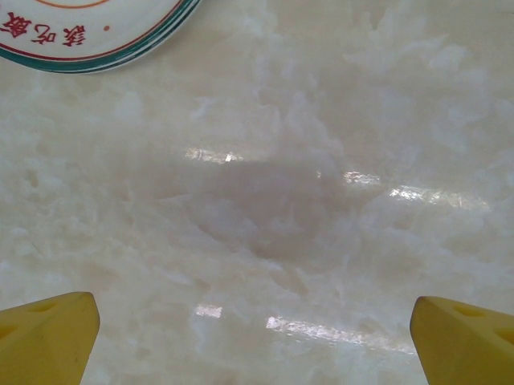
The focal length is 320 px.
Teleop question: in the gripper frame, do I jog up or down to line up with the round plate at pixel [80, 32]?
up
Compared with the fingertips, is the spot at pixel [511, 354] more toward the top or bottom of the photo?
bottom
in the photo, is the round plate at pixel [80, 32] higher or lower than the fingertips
higher
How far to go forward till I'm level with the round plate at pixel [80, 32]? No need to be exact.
15 centimetres
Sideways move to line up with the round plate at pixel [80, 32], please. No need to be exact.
11 centimetres left
